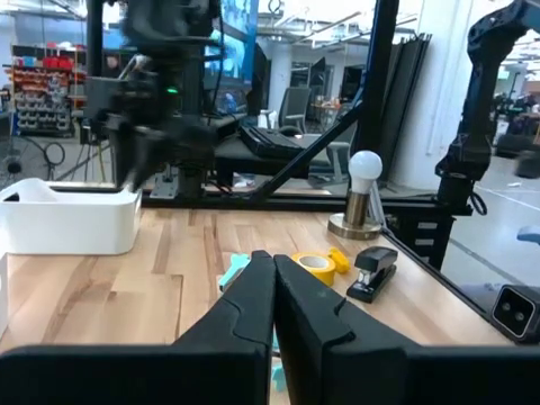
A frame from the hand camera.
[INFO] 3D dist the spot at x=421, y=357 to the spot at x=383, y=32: 0.730 meters
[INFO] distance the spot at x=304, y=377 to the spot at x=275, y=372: 0.230 meters
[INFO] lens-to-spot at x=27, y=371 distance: 0.033 meters
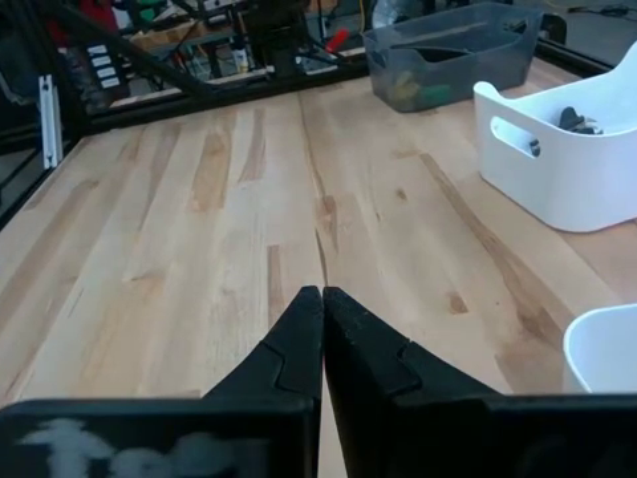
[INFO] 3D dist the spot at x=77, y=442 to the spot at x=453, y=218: 0.359 meters
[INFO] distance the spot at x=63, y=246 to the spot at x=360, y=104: 0.418 meters
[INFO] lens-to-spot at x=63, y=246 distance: 0.429 meters
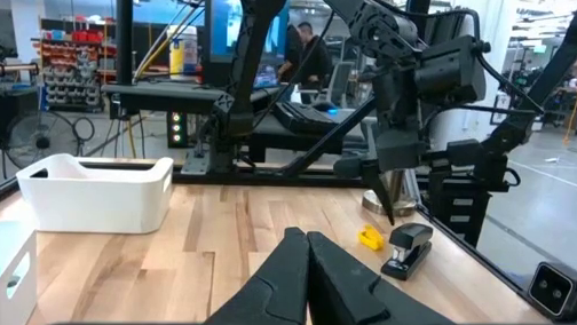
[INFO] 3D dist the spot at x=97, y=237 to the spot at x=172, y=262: 0.098 meters
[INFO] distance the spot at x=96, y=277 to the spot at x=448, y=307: 0.324 meters
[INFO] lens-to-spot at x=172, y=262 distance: 0.361 meters
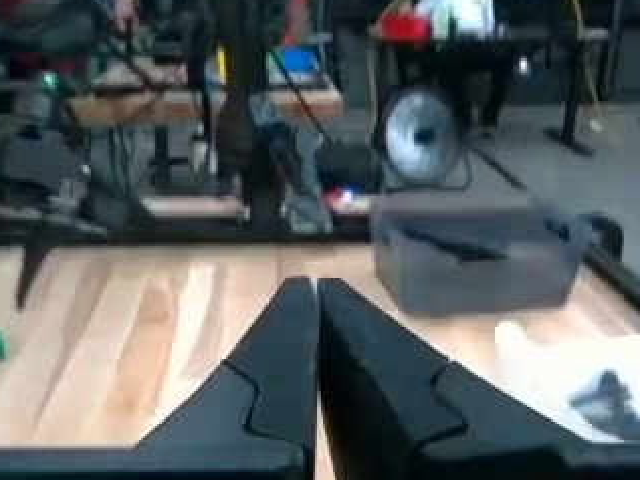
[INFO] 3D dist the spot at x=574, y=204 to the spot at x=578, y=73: 1.630 meters
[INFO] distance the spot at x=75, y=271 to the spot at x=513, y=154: 4.021 meters
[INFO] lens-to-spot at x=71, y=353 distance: 0.571 meters
